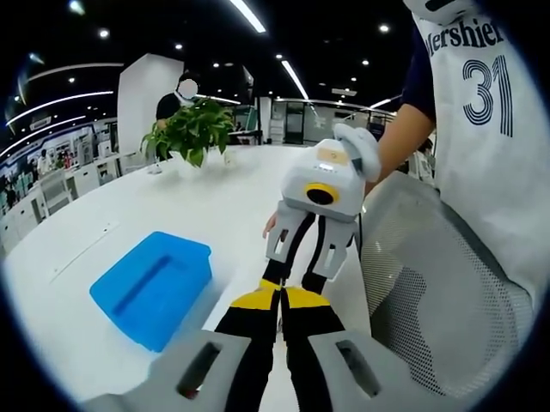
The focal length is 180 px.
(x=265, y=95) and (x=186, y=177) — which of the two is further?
(x=265, y=95)

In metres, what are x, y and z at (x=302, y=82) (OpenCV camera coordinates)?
(0.704, -3.621, 4.349)

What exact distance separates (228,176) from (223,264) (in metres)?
0.53

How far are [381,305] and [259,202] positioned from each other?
15.61 inches

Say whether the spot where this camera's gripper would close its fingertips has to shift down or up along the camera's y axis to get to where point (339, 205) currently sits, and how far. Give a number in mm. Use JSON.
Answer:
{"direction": "up", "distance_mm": 60}

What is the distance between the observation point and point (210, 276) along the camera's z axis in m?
0.24

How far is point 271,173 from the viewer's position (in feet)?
2.56

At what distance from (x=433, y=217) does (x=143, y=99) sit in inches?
142.79

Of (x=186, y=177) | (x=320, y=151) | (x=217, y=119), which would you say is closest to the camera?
(x=320, y=151)

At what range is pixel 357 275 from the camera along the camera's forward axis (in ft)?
0.85

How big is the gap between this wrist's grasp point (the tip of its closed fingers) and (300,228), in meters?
0.08

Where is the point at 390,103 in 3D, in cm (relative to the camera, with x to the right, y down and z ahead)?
(360.7, -332.5, 427.2)

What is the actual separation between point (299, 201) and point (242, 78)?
1.91m

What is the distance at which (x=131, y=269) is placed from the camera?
19.6 centimetres

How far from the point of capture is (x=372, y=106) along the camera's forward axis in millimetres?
4665

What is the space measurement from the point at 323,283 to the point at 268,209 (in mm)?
322

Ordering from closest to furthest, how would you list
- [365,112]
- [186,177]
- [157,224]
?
[157,224] < [186,177] < [365,112]

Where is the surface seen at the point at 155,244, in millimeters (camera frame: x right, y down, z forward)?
(-207, 63, 251)

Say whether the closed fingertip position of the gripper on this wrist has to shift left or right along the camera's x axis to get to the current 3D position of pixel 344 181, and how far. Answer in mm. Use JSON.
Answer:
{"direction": "right", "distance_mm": 46}

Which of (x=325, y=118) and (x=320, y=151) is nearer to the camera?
(x=320, y=151)

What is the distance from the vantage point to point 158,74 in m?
2.05

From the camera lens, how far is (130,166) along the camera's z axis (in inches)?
81.68

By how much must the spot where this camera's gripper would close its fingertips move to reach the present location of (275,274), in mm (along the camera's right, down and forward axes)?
(-6, 6, 52)

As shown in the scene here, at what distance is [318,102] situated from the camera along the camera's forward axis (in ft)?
15.86

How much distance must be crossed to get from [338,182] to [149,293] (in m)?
0.28

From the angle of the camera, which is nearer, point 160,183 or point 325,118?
point 160,183

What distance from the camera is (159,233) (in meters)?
0.25
